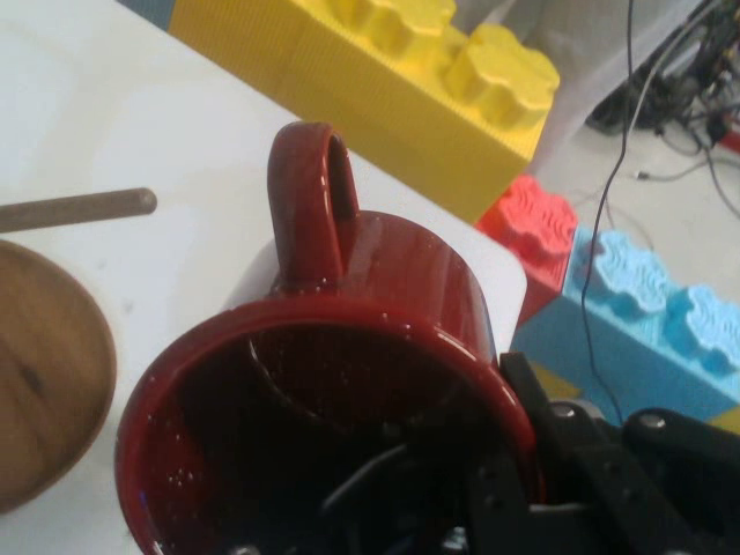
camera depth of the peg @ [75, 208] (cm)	23.7
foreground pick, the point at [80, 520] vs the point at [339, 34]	point at [80, 520]
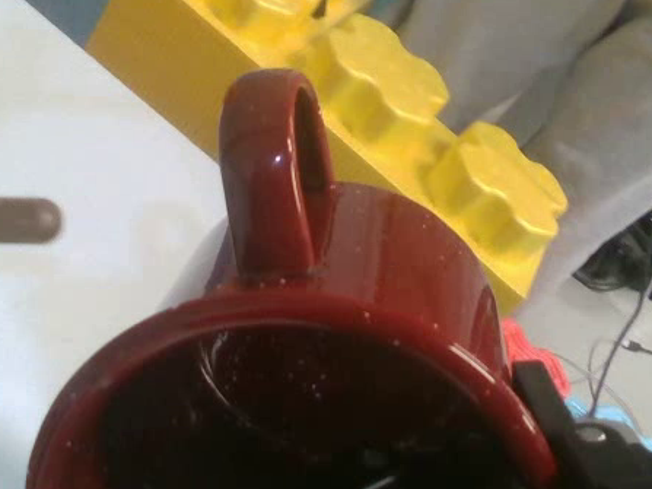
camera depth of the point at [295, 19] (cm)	82.4
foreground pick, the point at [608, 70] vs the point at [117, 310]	point at [117, 310]
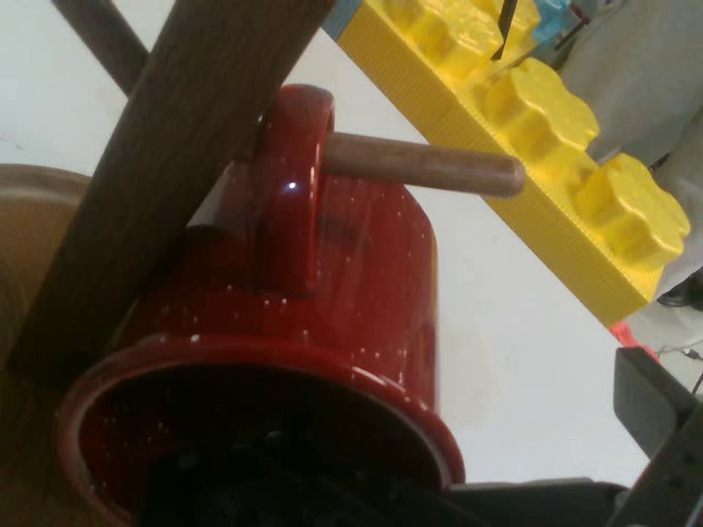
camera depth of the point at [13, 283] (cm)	23.2
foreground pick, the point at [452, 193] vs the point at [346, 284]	point at [346, 284]
